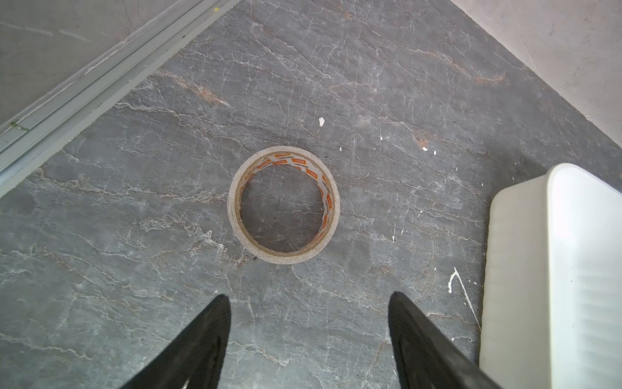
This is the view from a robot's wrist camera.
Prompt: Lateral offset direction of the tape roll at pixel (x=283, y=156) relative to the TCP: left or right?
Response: The answer is left.

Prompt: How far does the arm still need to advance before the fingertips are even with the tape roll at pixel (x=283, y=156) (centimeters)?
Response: Approximately 12.3 centimeters.

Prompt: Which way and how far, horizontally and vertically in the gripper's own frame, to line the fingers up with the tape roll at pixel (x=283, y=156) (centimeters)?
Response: Go 2.3 centimeters left and 2.5 centimeters up.

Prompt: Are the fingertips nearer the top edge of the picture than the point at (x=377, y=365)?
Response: Yes.

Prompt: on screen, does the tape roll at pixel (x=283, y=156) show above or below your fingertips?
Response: The tape roll at pixel (x=283, y=156) appears above the fingertips in the frame.

